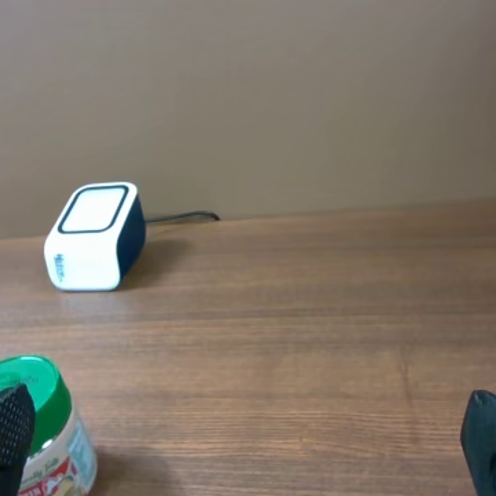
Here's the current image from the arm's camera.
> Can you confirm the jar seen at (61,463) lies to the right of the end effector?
No
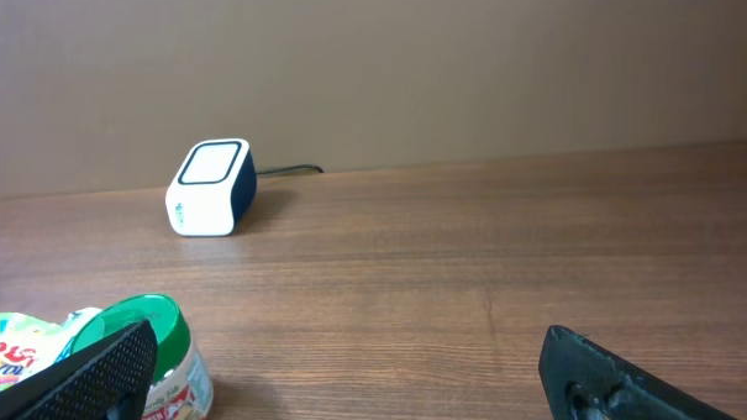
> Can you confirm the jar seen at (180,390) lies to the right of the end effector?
No
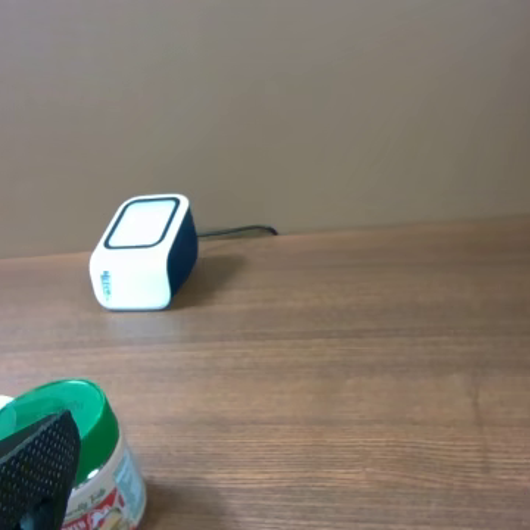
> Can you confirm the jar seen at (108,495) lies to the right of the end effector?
No
